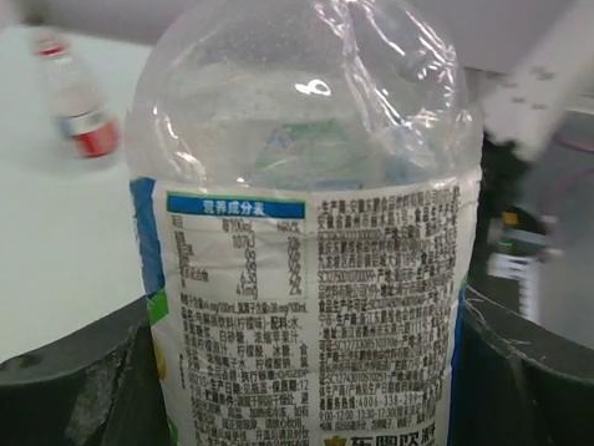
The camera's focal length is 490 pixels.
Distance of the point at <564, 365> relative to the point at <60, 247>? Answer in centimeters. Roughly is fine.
Approx. 58 cm
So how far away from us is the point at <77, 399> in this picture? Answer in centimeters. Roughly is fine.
Approx. 7 cm
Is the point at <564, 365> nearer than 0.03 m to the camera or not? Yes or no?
No
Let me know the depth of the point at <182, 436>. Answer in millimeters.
Approx. 92 mm
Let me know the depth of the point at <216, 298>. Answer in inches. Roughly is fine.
Approx. 3 in
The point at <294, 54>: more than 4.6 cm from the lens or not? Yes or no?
Yes
